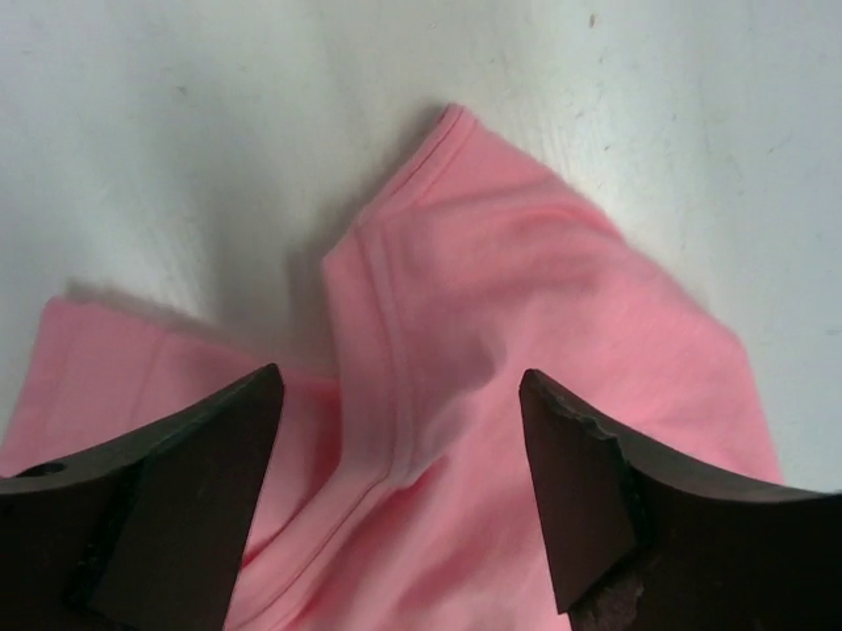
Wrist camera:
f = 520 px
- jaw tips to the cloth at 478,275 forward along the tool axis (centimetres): 3.6
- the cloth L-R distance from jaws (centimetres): right: 2.4
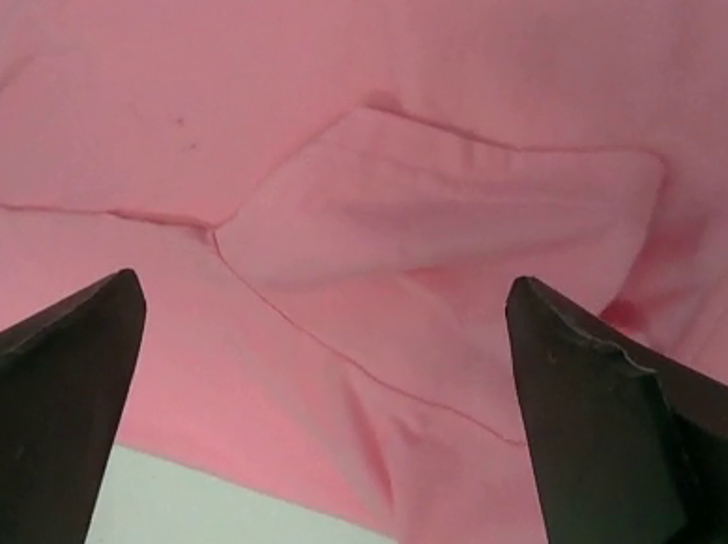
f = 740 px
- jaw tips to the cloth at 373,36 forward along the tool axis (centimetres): 14.6
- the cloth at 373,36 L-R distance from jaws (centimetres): right: 1.3
